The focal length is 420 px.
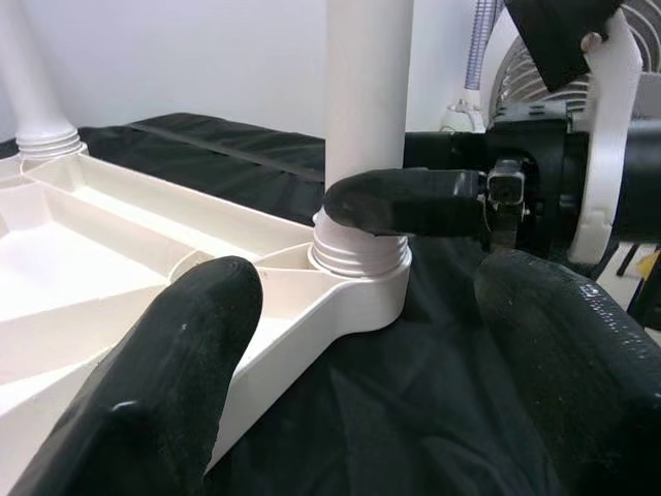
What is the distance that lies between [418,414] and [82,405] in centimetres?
14.0

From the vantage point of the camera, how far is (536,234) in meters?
0.143

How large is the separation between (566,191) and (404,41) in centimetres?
8.0

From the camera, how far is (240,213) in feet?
0.871

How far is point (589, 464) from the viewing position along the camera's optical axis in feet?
0.203

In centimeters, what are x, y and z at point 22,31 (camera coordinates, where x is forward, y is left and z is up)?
(34.1, 25.5, 18.2)

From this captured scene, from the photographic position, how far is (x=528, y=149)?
14.1 cm

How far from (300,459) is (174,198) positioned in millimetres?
213

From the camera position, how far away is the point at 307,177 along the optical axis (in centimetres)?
41.9

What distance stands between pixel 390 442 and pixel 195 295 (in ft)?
0.377

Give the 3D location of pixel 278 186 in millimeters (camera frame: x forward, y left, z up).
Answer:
(402, 53, 63)

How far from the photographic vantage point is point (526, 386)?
7.8 cm

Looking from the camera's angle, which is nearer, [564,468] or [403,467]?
[564,468]

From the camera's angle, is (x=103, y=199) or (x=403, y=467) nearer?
(x=403, y=467)

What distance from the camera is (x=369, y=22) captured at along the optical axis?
5.93 inches

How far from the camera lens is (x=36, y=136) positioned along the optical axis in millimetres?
363

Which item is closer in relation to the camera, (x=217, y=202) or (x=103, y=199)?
(x=217, y=202)

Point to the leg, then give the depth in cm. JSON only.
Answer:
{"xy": [370, 94], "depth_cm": 15.9}
